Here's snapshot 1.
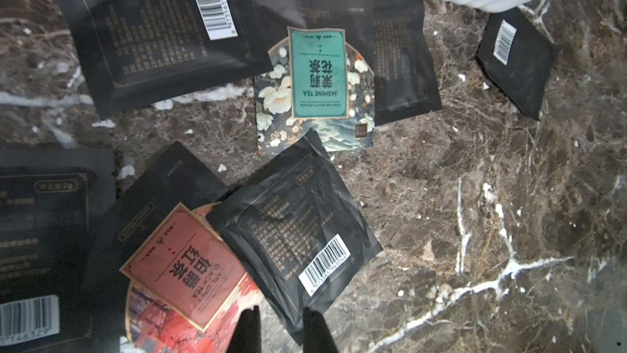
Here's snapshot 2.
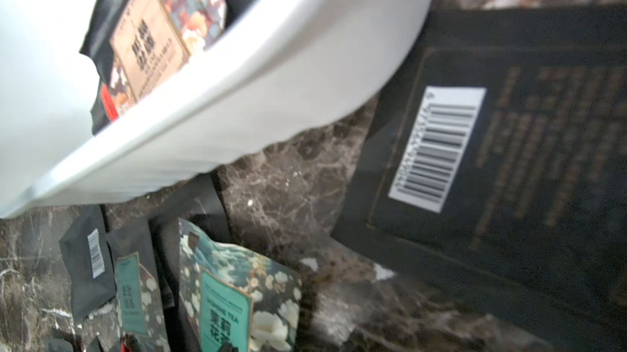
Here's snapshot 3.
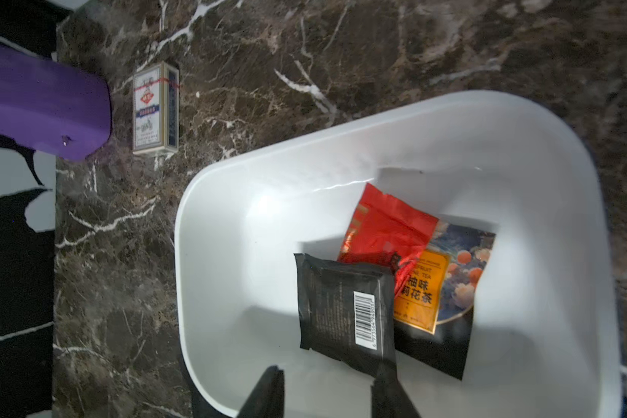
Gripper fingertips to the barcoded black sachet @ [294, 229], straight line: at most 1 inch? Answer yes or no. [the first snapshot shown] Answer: no
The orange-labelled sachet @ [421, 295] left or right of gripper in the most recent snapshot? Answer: right
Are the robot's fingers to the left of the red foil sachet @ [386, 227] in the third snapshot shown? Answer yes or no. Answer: yes
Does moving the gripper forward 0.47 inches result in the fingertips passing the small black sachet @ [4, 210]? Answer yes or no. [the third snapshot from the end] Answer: no
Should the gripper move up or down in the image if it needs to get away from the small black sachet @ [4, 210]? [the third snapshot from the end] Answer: down
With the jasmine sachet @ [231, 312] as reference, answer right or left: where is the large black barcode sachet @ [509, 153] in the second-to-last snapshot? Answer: right
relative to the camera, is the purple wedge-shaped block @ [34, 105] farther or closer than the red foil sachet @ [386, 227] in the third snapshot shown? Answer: farther
